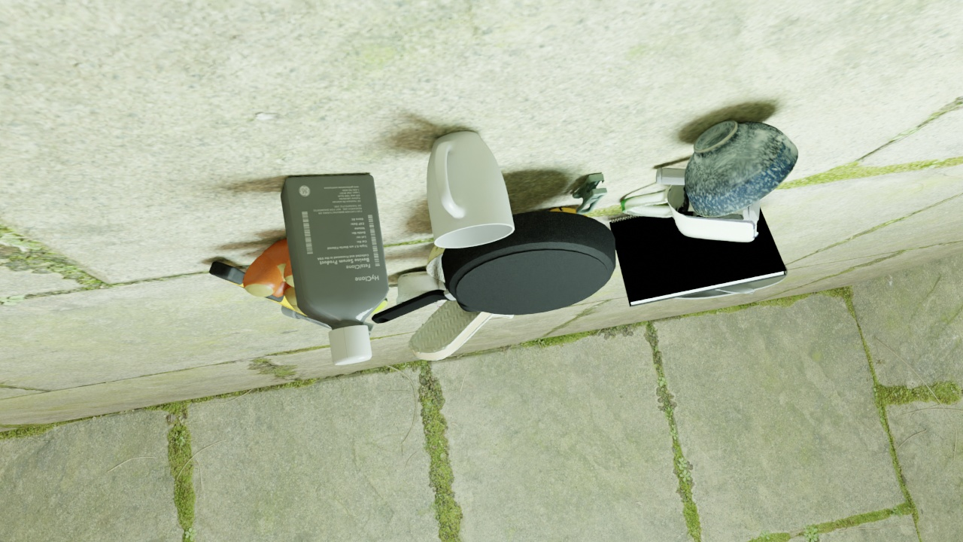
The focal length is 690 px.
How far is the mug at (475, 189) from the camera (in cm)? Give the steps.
Edge pixels: (470, 130), (470, 247)
Physical size ≈ 10.0 cm
Size in pixels = 247 - 130 = 117 px
Distance from the camera = focal length × physical size / size in pixels = 690 × 10.0 / 117 = 59.0 cm
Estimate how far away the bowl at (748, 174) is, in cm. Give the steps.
Edge pixels: (685, 169), (793, 168)
Physical size ≈ 10.9 cm
Size in pixels = √((793 - 685)² + (169 - 168)²) = 108 px
Distance from the camera = focal length × physical size / size in pixels = 690 × 10.9 / 108 = 69.6 cm
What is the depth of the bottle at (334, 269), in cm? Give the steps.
Edge pixels: (325, 174), (351, 364)
Physical size ≈ 17.9 cm
Size in pixels = √((351 - 325)² + (364 - 174)²) = 192 px
Distance from the camera = focal length × physical size / size in pixels = 690 × 17.9 / 192 = 64.3 cm
